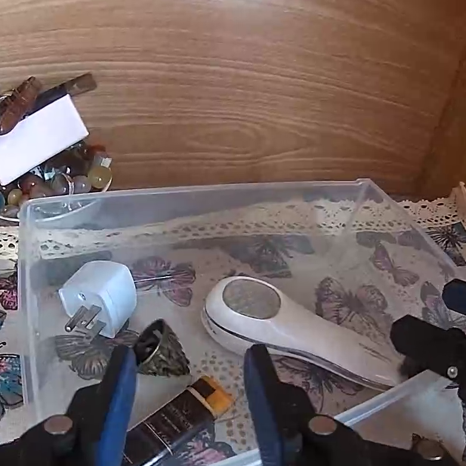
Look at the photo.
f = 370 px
**Suppose the picture is rotated 270 degrees clockwise. Is the white plug adapter then in the top or bottom half?
Options: top | bottom**
bottom

**To keep the dark battery at (176, 425) from colliding with the white plug adapter, which sideways direction in the image should it not be moved, left or right?
Options: left | right**
left

**Would you need to subtract from the bronze thimble-like cone's x-coordinate to reach the centre's x?
Options: no | yes**
no

